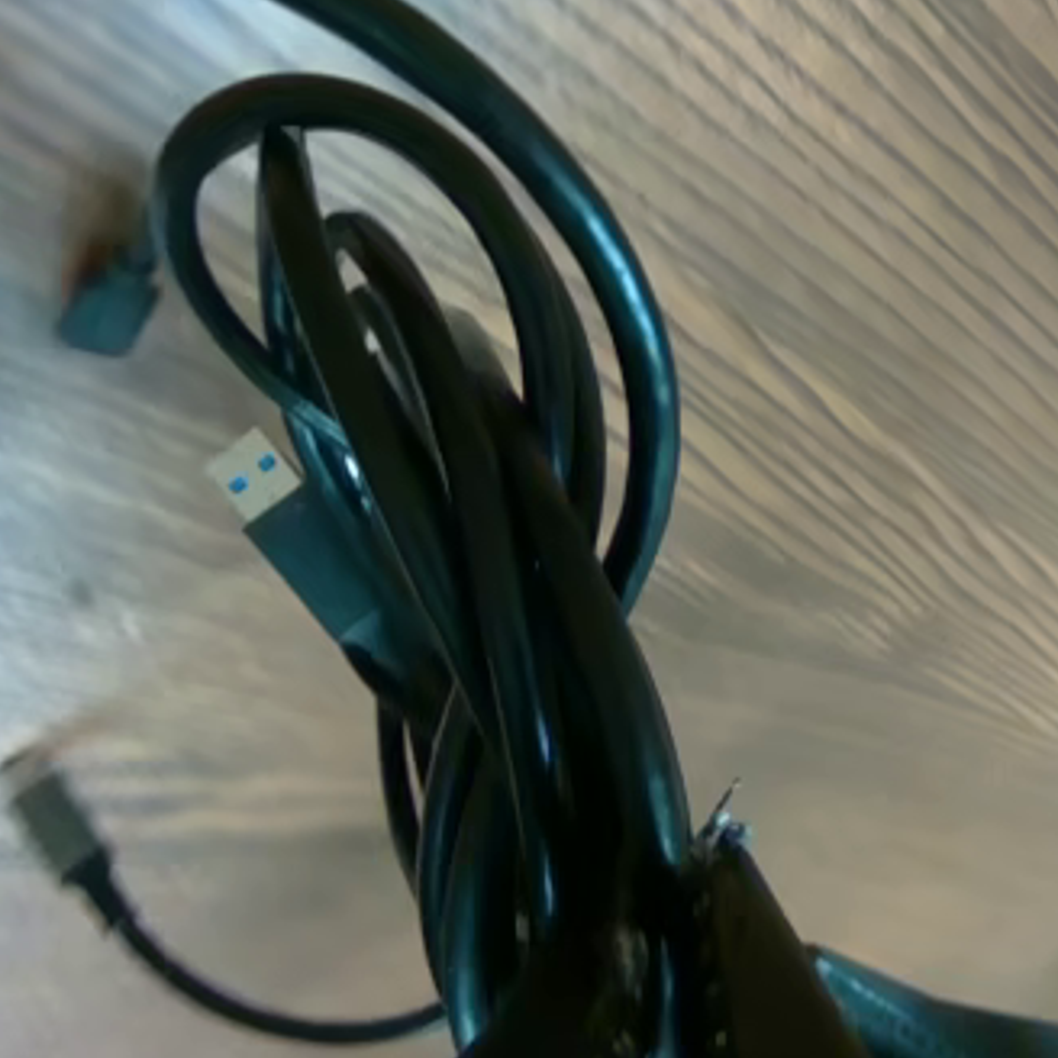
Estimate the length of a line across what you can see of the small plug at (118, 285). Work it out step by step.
Real span ≈ 2.2 cm
Opposite edges: (90, 351), (137, 241)
Apparent span = √((137 − 90)² + (351 − 241)²) = 120 px
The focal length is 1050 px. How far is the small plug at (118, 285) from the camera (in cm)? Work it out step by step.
Depth = focal length × real span ÷ apparent span = 1050 × 2.2 ÷ 120 = 19.2 cm
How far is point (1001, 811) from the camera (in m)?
0.586
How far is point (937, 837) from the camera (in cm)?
55.2
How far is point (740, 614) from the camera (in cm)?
35.0
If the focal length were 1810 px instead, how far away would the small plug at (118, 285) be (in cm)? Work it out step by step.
Depth = focal length × real span ÷ apparent span = 1810 × 2.2 ÷ 120 = 33.2 cm
